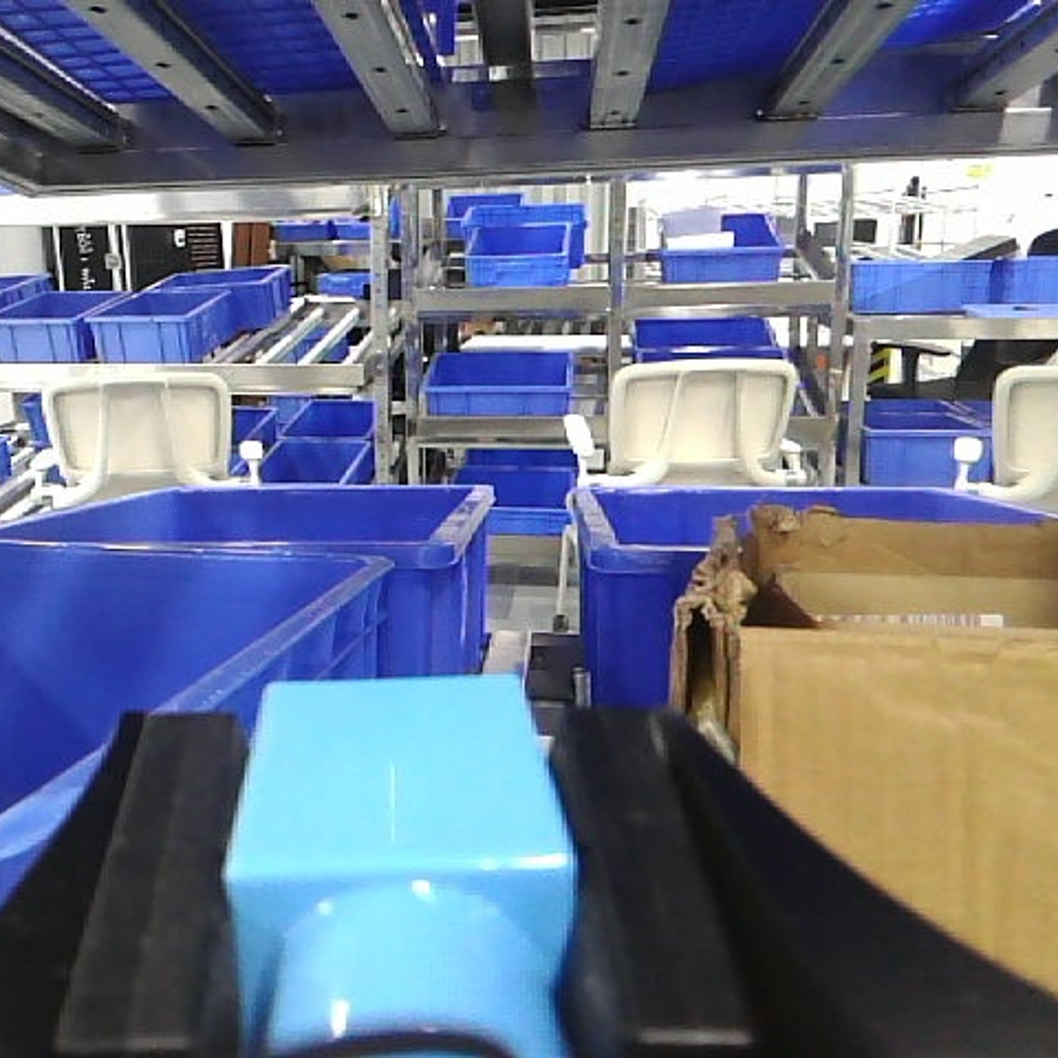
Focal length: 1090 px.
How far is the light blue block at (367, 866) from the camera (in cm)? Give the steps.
Real size ≈ 2.7 cm
Opposite edges: (228, 866), (574, 866)
Size in pixels = 574 - 228 = 346 px
Distance from the camera = focal length × real size / size in pixels = 1090 × 2.7 / 346 = 8.5 cm
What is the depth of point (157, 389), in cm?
205.0
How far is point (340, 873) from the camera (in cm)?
8.6
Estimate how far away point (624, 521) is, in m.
0.924
